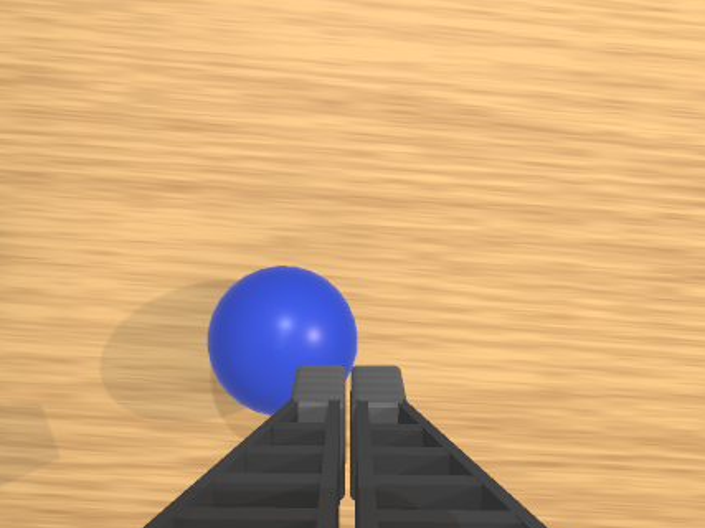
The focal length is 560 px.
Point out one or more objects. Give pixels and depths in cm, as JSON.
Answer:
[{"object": "ball", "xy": [278, 334], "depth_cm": 14.0}]

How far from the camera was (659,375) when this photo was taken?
0.190 metres

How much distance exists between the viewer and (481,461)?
0.616ft

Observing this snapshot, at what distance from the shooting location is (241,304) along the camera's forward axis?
0.146 m

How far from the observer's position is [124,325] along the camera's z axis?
180mm

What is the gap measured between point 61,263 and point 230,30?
0.091 metres

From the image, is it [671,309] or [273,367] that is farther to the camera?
[671,309]

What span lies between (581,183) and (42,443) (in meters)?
0.195

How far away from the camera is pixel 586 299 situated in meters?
0.188

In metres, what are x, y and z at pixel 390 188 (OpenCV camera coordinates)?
(0.012, -0.024, 0.183)

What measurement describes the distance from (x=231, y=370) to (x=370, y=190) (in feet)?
0.244

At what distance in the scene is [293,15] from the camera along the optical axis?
180mm

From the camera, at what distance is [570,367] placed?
0.189 meters

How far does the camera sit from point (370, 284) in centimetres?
18.4

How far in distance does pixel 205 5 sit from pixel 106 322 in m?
0.106

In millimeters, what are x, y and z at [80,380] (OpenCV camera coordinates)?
(-88, 38, 179)
